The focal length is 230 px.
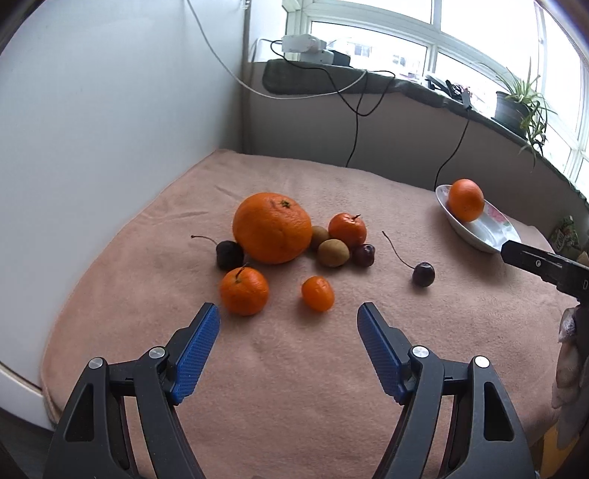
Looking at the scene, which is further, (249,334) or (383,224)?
(383,224)

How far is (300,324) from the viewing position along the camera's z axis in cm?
16.8

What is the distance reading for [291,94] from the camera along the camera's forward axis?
1.464 feet

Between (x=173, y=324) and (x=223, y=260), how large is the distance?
0.073 metres

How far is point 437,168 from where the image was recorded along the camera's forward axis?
0.474m

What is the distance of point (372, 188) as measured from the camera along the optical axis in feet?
1.134

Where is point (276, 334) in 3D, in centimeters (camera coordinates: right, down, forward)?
(-1.3, 7.0, 16.0)

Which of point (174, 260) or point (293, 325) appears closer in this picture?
point (293, 325)

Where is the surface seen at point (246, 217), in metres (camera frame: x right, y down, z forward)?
(-0.040, -0.018, 0.190)

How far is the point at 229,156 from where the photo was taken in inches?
15.75

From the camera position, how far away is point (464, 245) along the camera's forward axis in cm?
26.6

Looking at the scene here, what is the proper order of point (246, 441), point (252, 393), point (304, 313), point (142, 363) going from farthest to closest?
point (304, 313) > point (252, 393) > point (246, 441) > point (142, 363)

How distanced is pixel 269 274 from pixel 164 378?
0.149m

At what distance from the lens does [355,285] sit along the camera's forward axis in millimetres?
201

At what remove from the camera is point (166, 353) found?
66 mm

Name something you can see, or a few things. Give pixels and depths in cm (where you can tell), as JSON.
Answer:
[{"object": "white wall", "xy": [106, 127]}, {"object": "potted plant", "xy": [518, 105]}, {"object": "mandarin", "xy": [243, 290], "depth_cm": 15.8}, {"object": "small kumquat", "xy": [318, 293], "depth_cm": 17.1}]

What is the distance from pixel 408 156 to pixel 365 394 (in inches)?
20.20

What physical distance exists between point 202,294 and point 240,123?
46.1 cm
